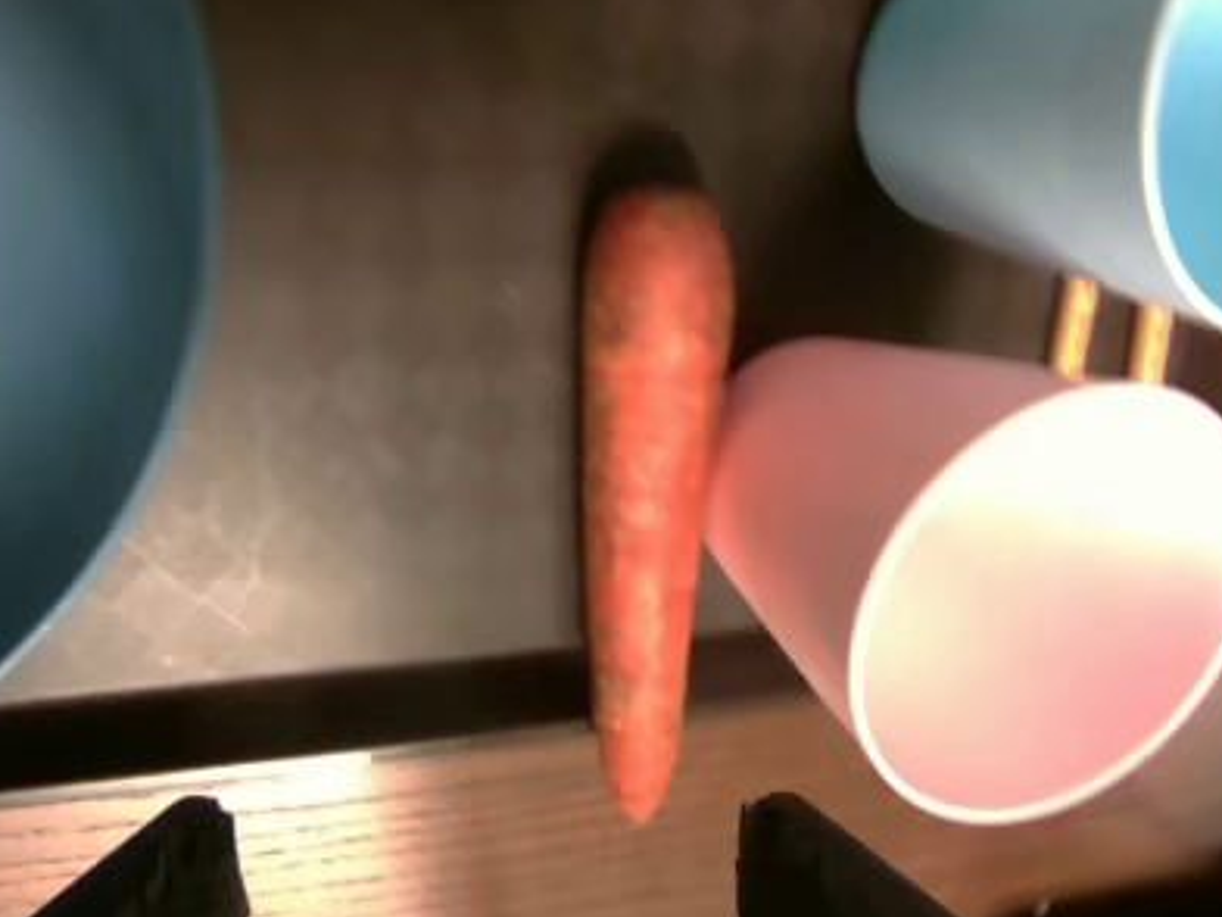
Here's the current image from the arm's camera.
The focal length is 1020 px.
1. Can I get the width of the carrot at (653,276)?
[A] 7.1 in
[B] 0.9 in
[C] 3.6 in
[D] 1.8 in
[B] 0.9 in
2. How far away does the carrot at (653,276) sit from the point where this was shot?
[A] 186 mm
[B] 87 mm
[A] 186 mm
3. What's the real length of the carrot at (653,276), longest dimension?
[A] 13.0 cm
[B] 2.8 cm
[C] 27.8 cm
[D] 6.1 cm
[A] 13.0 cm
